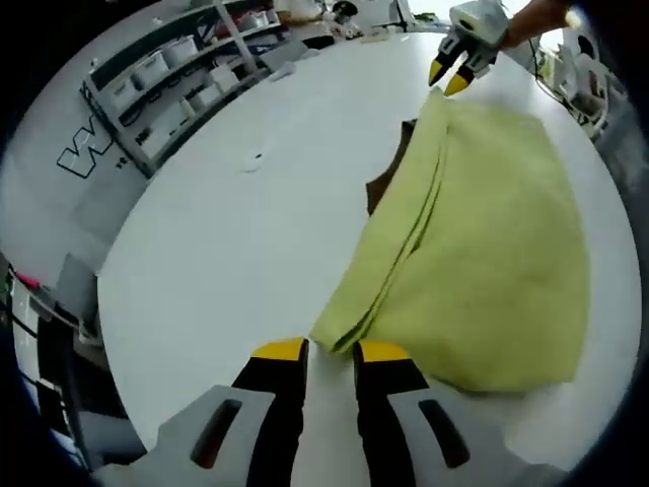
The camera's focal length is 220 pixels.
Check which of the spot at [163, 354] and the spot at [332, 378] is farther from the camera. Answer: The spot at [163, 354] is the more distant one.
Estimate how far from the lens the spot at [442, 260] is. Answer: Approximately 0.120 meters.
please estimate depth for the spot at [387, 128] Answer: Approximately 0.245 meters.
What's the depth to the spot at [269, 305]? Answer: Estimated at 0.166 meters.
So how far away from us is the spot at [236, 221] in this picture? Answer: Somewhere near 0.237 meters.
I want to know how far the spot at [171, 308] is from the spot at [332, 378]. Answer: Close to 0.209 meters.
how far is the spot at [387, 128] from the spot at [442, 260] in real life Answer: My estimate is 0.203 meters.
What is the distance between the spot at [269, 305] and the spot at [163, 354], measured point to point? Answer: Just about 0.166 meters.
